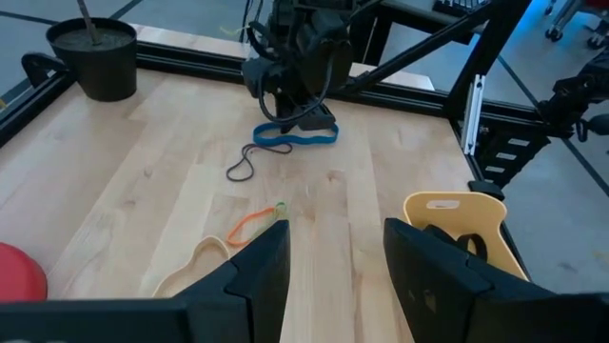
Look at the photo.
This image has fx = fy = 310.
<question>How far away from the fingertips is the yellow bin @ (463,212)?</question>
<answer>35.4cm, roughly.</answer>
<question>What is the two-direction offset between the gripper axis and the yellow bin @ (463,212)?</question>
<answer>Shift 19.5cm right and 12.9cm down.</answer>
